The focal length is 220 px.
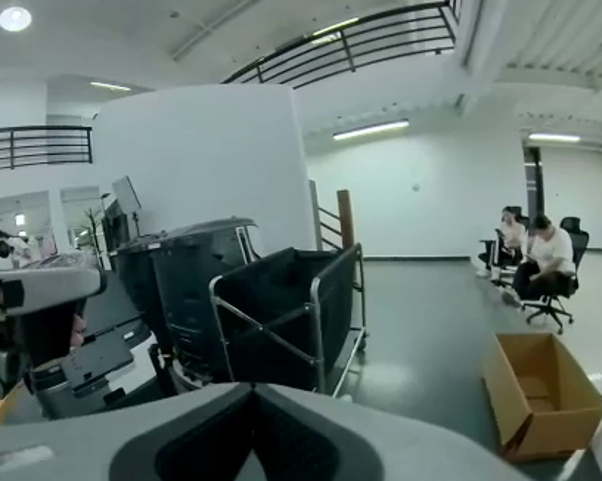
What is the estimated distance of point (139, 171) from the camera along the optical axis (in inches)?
85.30

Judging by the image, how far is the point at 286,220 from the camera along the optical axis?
1644mm

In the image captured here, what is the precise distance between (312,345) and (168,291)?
35.10 inches

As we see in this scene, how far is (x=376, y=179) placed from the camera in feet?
12.857

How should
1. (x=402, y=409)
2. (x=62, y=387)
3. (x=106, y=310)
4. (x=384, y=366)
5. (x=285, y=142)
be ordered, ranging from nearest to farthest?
(x=62, y=387)
(x=106, y=310)
(x=402, y=409)
(x=384, y=366)
(x=285, y=142)

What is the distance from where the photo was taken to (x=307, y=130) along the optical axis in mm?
3919

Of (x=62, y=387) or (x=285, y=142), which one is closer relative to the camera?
(x=62, y=387)

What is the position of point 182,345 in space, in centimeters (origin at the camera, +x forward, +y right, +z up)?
(114.8, -72.1, -64.8)

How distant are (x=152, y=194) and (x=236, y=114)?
1279 millimetres

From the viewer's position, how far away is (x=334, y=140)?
13.557 ft

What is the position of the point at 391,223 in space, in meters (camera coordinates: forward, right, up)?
(3.898, 1.573, 0.312)

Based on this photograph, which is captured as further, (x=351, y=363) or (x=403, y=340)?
(x=403, y=340)

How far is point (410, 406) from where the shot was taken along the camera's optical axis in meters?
0.967

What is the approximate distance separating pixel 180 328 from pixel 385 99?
11.533 feet

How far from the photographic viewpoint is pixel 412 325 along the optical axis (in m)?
1.791

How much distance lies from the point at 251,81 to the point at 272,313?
3.913 metres

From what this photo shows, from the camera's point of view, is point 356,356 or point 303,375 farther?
point 356,356

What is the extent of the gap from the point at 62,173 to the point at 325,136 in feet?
15.567

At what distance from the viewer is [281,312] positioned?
2.622 ft

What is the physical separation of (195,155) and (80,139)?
12.204 feet

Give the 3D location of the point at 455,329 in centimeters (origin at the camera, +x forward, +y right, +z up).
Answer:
(162.3, 129.2, -67.3)

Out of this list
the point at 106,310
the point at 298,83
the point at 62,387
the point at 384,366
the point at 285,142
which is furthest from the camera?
the point at 298,83

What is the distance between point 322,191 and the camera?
4314mm
